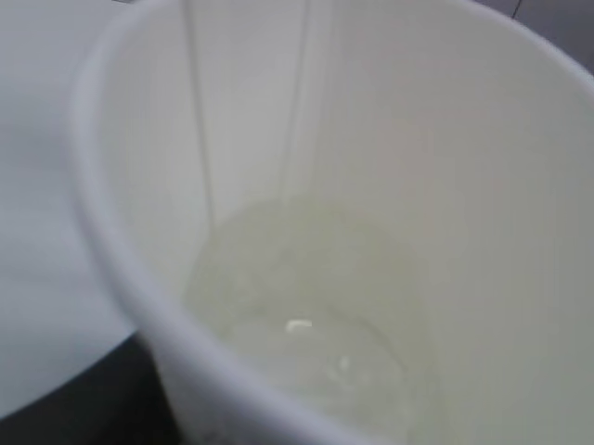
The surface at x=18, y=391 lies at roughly 16.4 cm from the camera.
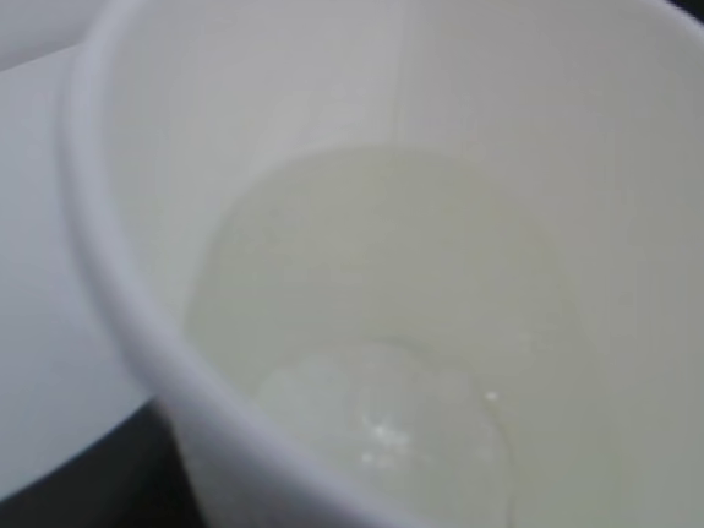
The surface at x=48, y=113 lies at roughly 33.8 cm from the camera.
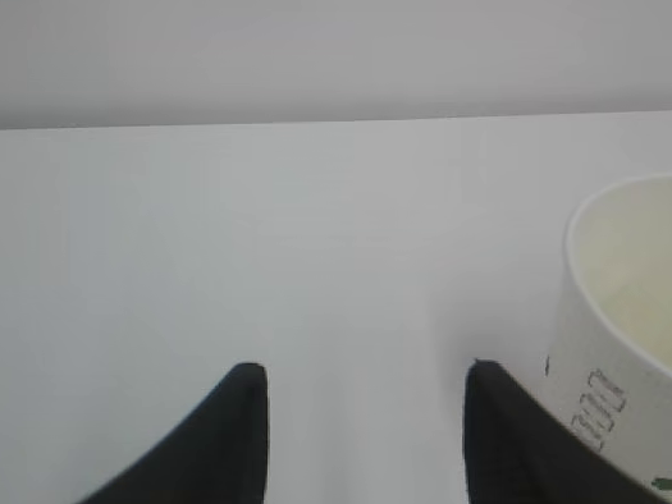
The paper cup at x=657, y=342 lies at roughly 24.7 cm from the camera.
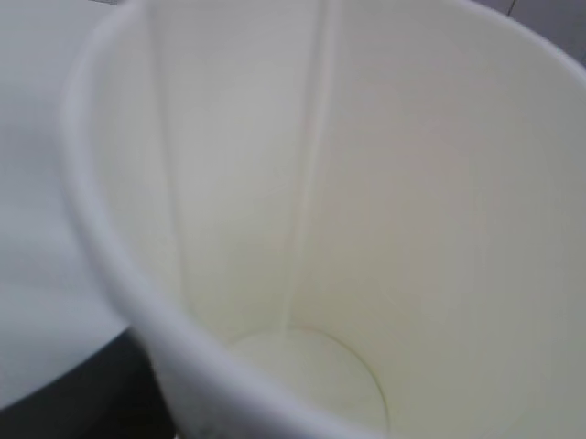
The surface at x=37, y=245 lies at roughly 23.4 cm from the camera.
